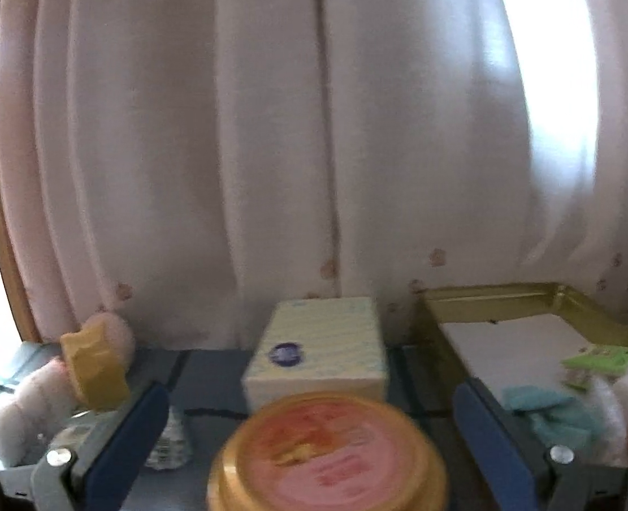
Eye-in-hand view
Operator: Find the distance between the surface at (240, 473) and the camera. Answer in centimetres.
Robot: around 13 cm
Operator: Relative to the camera, is the surface at (121, 388) farther off than the surface at (414, 318)? True or false?
Robot: false
Operator: Which object lies further away from the lens, the surface at (298, 446) or the surface at (204, 263)?
Robot: the surface at (204, 263)
Operator: how far is it the surface at (204, 263) to the surface at (298, 446)
Answer in centimetres.
Robot: around 21 cm
Operator: Tell me how far into the scene the surface at (570, 154) sits, measured from the camera. Answer in centimetres.
Robot: around 27 cm
